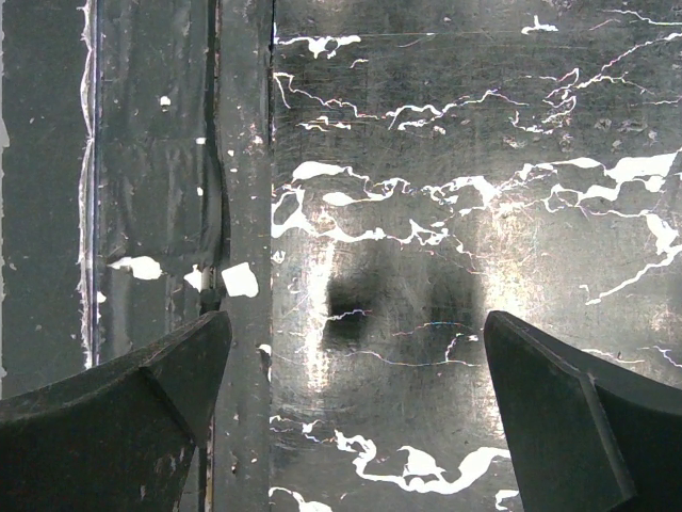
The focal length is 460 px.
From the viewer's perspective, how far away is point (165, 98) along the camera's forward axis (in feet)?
0.83

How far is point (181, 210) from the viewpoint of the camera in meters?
0.25

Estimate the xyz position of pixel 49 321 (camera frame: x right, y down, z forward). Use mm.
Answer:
(-162, 37, 263)

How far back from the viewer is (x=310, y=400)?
0.787 ft

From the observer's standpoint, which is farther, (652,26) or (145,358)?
(652,26)

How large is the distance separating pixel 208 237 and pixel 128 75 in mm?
99

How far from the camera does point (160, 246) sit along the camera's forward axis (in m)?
0.26

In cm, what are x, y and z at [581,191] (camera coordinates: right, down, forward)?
(11.5, -3.1, 21.5)

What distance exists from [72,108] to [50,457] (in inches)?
9.69

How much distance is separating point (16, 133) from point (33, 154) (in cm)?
1.6

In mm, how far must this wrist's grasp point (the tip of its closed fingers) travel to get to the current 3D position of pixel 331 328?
90

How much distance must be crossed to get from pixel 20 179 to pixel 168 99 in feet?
0.32

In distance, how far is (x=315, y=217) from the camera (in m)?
0.24

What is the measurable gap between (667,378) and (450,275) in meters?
0.11

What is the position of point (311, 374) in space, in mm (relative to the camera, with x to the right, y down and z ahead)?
(-15, 61, 239)

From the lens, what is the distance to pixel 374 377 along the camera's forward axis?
0.23m

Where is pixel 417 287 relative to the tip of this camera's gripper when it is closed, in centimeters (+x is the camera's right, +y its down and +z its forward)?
(3.3, -0.5, 8.0)

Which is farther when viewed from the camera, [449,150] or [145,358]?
[449,150]

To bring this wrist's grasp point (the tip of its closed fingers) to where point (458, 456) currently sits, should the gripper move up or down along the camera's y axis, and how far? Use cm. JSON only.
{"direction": "down", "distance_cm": 7.9}

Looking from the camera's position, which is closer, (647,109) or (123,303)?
(647,109)

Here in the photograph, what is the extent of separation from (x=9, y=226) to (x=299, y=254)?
0.552ft

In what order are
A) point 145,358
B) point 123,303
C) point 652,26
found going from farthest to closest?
1. point 123,303
2. point 652,26
3. point 145,358

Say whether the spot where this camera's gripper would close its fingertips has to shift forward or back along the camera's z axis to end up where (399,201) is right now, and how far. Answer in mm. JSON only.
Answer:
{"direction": "forward", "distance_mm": 81}

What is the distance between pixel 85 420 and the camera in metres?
0.07

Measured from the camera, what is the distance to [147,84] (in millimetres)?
255

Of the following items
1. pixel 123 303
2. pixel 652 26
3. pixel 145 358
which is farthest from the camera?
pixel 123 303

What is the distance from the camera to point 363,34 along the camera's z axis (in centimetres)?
23.2
